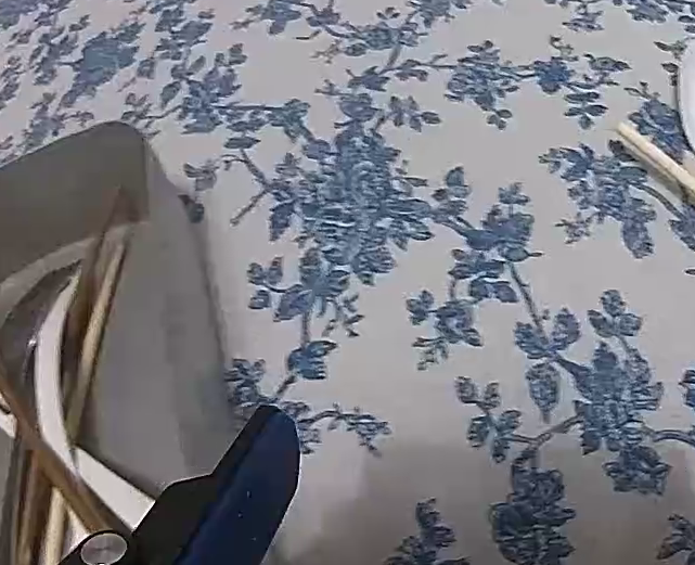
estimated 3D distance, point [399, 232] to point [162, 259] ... 3.6 in
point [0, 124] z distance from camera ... 14.3 in
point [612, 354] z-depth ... 8.1 in
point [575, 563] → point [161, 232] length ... 6.5 in
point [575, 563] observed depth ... 6.8 in
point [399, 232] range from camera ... 9.9 in
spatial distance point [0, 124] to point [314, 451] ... 11.5 in
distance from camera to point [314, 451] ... 8.3 in
